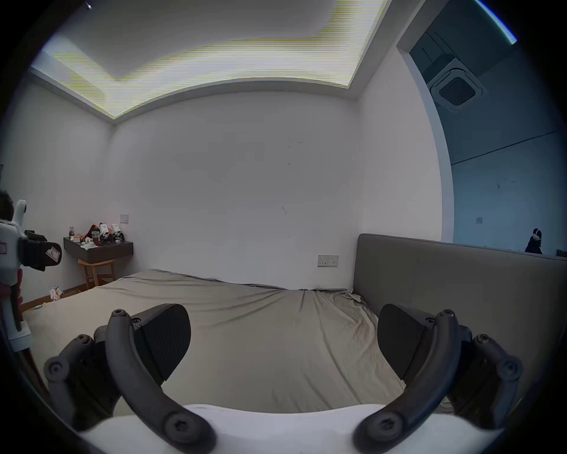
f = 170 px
deeper of point (176, 108) and point (252, 318): point (176, 108)
point (265, 146) depth value: 4.5 feet
point (266, 94) distance from lens: 4.4 feet
depth of point (336, 107): 4.4 feet
